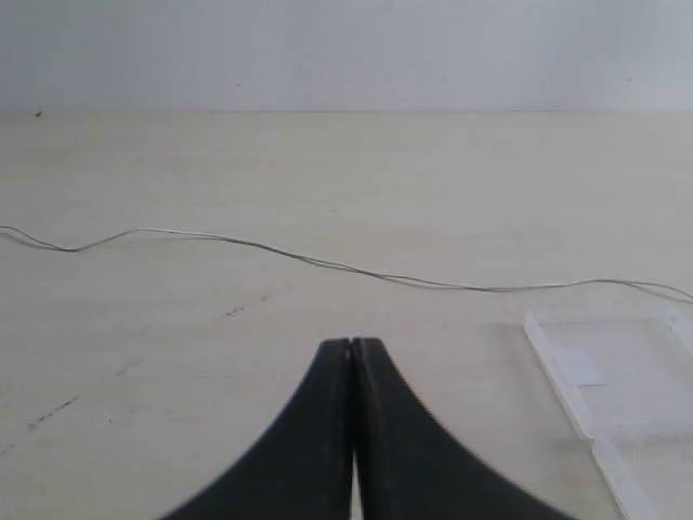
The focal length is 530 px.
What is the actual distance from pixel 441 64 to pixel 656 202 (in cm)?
29.7

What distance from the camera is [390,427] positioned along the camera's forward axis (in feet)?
0.262

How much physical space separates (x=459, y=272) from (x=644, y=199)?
242 mm

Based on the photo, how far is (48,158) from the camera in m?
0.553

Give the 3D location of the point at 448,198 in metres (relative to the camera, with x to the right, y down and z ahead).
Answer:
(0.102, -0.036, 0.523)

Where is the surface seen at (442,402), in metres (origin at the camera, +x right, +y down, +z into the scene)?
(0.059, 0.101, 0.323)

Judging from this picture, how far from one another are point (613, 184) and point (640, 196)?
0.097ft

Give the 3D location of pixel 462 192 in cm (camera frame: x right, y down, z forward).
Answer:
(11.9, -4.4, 53.7)

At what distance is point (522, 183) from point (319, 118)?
0.870 feet

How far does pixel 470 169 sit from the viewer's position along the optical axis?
22.72 inches

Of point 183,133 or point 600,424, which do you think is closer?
point 600,424

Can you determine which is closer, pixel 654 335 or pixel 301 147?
pixel 654 335

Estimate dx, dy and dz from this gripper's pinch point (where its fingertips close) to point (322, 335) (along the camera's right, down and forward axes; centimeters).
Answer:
(-1.7, 3.6, 24.5)

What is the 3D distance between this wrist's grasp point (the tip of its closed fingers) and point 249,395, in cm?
22.0

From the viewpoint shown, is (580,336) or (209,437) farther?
(580,336)

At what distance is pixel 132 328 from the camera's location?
1.188 feet

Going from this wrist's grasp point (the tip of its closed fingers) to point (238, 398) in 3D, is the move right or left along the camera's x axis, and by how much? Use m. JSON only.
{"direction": "left", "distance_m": 0.065}

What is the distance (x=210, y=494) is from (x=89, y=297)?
36.4 cm

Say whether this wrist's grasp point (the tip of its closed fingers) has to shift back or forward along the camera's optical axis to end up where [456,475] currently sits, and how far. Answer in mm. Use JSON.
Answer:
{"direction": "back", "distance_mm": 53}

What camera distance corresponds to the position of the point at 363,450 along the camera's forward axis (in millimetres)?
92

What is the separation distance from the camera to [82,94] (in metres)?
0.651

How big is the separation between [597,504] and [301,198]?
0.340 metres

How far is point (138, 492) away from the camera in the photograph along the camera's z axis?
0.889 ft

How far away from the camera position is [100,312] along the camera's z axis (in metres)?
0.373

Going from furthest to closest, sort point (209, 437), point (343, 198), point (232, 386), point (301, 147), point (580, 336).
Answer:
point (301, 147) → point (343, 198) → point (580, 336) → point (232, 386) → point (209, 437)

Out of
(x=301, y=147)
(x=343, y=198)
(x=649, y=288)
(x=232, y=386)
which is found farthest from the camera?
(x=301, y=147)

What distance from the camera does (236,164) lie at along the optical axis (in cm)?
56.6
